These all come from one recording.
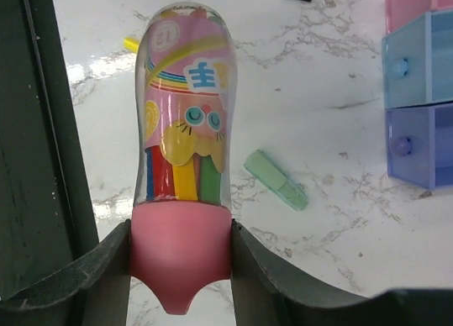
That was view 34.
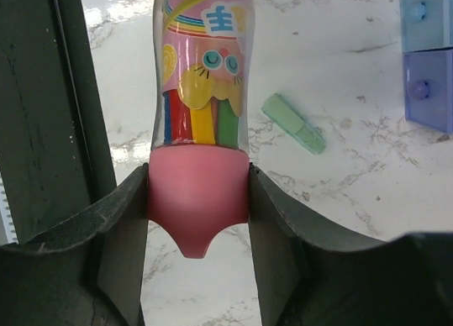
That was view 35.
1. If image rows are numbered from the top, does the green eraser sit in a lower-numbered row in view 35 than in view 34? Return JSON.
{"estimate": "yes"}
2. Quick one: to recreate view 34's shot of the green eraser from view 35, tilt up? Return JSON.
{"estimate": "yes"}
